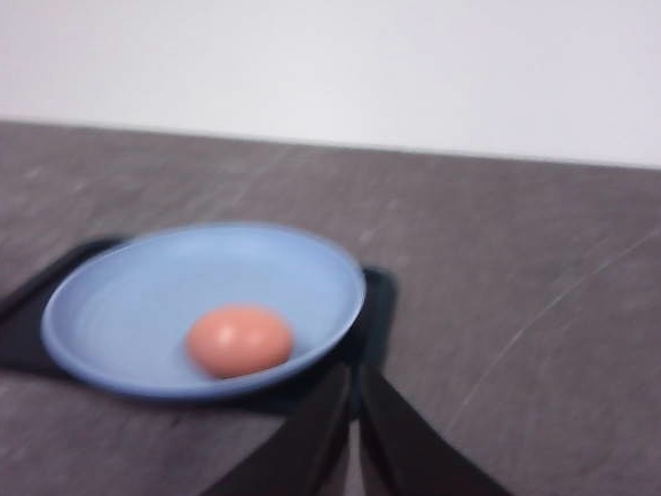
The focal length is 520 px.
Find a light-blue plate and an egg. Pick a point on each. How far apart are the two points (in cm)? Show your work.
Light-blue plate: at (117, 321), depth ≈ 34.6 cm
Egg: at (236, 340), depth ≈ 28.3 cm
Difference in the image plane ≈ 9.3 cm
Depth difference = 34.6 − 28.3 = 6.3 cm
Distance = √(difference in the image plane² + depth difference²) = √(9.3² + 6.3²) = 11.2 cm
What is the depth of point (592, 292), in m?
0.417
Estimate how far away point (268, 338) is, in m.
0.288
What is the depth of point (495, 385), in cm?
31.9
